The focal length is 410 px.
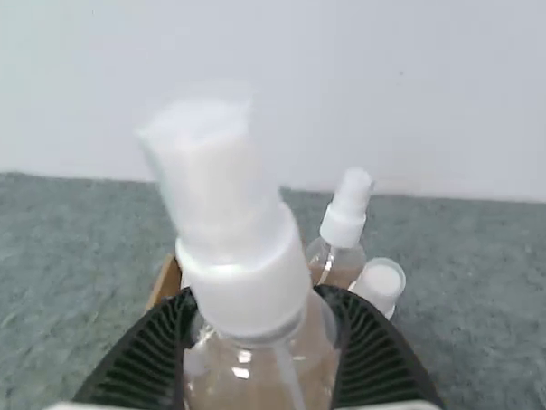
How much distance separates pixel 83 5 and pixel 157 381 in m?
0.361

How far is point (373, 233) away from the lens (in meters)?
0.378

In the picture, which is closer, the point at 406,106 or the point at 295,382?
the point at 295,382

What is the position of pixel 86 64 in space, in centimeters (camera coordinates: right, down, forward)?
(-17.3, -13.0, 38.7)

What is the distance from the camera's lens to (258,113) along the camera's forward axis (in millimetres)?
394

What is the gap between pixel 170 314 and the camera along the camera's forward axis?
0.354 feet

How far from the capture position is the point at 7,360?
300 millimetres

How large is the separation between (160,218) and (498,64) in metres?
0.333

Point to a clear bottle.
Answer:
(259, 382)

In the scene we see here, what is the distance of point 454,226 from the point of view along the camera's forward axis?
382 mm

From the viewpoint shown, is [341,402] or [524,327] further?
[524,327]

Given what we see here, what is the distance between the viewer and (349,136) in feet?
1.305

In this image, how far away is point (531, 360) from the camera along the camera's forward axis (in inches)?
11.09

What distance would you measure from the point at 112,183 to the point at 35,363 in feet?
0.678

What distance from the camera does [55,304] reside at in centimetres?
33.6

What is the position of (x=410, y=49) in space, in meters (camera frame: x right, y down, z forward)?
(0.114, -0.128, 0.336)

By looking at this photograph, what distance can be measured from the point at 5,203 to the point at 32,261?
0.100 meters
